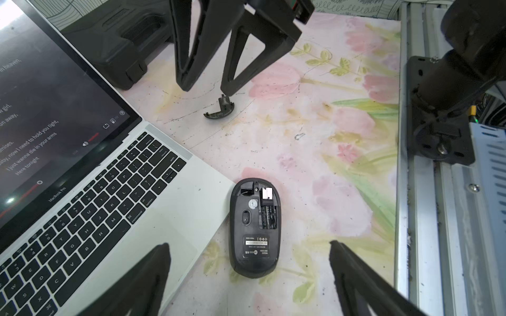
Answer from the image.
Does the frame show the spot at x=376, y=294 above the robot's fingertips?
nope
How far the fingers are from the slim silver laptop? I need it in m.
0.171 m
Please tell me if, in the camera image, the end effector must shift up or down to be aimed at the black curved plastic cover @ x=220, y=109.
up
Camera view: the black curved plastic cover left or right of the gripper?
left
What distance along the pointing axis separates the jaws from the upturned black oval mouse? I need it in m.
0.072 m
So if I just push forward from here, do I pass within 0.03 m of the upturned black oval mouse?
nope
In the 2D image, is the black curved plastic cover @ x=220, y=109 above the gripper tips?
yep
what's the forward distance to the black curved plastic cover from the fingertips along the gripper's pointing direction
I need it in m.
0.251 m
